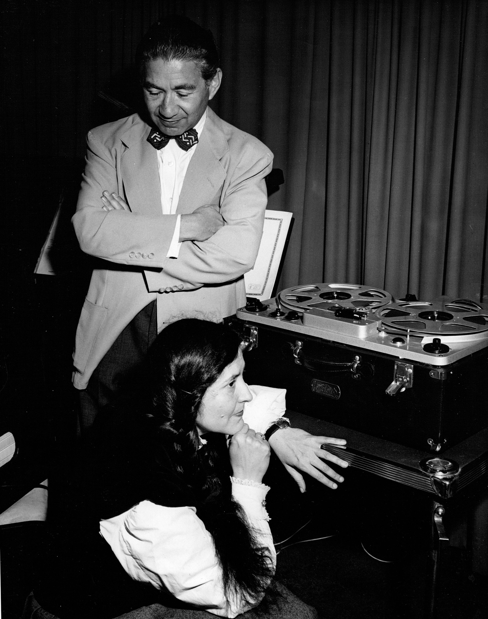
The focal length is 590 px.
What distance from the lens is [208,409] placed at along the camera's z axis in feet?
4.58

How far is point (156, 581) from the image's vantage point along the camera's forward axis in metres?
1.24

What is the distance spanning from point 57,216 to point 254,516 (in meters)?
1.84

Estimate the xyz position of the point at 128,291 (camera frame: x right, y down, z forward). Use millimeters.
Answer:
(-400, -61, 2039)

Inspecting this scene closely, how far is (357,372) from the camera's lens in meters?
1.57

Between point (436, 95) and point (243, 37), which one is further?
point (243, 37)

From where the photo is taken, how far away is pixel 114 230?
1.92 meters

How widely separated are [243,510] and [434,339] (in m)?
0.62

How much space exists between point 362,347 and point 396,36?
1389 mm

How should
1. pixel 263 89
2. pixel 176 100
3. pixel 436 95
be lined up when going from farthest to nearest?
pixel 263 89
pixel 436 95
pixel 176 100

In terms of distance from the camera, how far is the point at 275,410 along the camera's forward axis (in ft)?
5.63

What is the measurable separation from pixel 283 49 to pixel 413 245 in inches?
41.3

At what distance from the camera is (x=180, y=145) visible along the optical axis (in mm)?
2045

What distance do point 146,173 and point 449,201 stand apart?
116 cm

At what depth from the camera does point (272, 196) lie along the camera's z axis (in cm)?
274

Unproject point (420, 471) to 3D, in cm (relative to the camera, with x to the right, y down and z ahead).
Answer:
(41, 38, 138)

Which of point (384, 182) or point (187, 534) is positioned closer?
point (187, 534)

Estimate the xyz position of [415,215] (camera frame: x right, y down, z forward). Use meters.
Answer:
(0.68, -0.37, 2.34)

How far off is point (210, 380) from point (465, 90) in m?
1.51

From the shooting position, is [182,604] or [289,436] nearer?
[182,604]

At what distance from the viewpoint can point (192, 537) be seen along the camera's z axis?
119cm

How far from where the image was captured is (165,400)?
134 cm

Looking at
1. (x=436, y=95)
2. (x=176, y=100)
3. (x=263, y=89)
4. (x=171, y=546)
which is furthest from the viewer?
(x=263, y=89)
